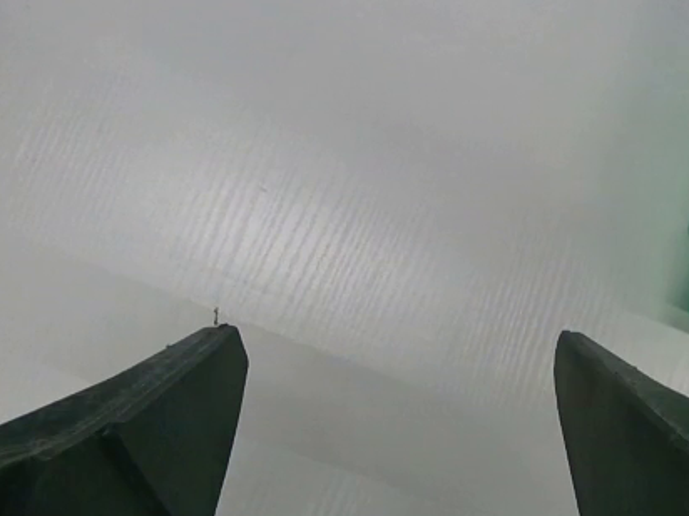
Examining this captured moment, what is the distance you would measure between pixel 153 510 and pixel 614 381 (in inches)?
2.96

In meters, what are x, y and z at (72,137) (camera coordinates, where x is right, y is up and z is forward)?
(-0.122, 0.055, 0.312)

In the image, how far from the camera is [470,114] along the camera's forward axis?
330 mm

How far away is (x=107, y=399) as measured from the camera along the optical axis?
0.330 feet

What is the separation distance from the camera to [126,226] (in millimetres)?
309

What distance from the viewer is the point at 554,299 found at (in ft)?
1.060

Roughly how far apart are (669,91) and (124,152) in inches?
11.17

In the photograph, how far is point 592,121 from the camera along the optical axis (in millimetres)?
336

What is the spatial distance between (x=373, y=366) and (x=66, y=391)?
136mm

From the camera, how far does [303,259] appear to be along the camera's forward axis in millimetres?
314

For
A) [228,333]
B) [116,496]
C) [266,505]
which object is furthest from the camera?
[266,505]

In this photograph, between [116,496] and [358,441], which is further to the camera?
[358,441]

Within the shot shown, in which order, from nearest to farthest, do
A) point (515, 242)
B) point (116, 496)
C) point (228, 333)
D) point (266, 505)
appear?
1. point (116, 496)
2. point (228, 333)
3. point (266, 505)
4. point (515, 242)

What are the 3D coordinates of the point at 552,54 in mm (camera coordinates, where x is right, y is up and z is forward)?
(111, 108, 339)

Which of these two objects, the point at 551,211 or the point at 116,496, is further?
the point at 551,211

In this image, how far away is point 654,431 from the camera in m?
0.082

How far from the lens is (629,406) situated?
91mm

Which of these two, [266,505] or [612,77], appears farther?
[612,77]

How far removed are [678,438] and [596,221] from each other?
27.0cm

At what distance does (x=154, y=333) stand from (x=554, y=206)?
204mm

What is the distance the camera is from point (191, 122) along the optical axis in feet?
1.041

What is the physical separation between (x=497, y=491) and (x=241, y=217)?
0.590ft

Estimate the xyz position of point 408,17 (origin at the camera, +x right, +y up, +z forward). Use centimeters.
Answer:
(3.3, 12.3, 33.3)
